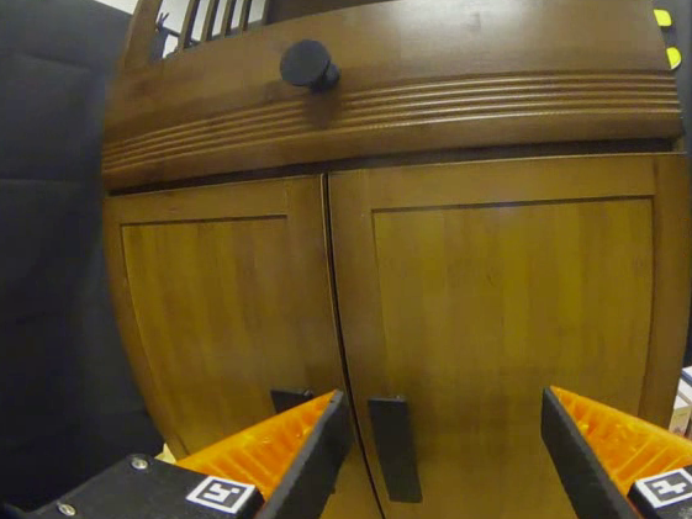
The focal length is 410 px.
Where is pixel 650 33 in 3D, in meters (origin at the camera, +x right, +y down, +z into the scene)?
(0.221, -0.195, 0.184)

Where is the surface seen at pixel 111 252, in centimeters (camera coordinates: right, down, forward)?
(-28.3, -0.1, 41.3)

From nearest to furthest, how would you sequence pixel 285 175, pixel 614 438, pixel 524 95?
pixel 614 438
pixel 524 95
pixel 285 175

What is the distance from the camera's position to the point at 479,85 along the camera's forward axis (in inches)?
9.52

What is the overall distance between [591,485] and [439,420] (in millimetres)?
245

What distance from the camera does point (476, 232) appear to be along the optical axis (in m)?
0.264

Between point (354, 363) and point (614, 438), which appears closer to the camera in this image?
point (614, 438)

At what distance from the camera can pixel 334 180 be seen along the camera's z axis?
0.970ft

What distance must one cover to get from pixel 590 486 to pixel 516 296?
201 mm

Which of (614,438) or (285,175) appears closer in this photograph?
(614,438)

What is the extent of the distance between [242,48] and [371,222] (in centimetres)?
22.0

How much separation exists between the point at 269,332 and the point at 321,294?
0.228ft

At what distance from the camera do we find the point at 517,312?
26.4cm

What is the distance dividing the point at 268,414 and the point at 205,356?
9.0cm

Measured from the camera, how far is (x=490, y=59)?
0.772 feet

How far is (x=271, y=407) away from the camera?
36.1cm

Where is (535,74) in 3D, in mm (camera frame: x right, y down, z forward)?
(129, -148, 225)

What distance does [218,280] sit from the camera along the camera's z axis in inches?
13.92

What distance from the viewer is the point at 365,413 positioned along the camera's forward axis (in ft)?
1.064

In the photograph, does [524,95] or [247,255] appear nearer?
[524,95]

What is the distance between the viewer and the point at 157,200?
0.368m

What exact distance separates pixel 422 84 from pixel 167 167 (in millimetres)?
257

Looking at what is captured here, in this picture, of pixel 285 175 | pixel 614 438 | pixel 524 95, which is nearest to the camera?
pixel 614 438
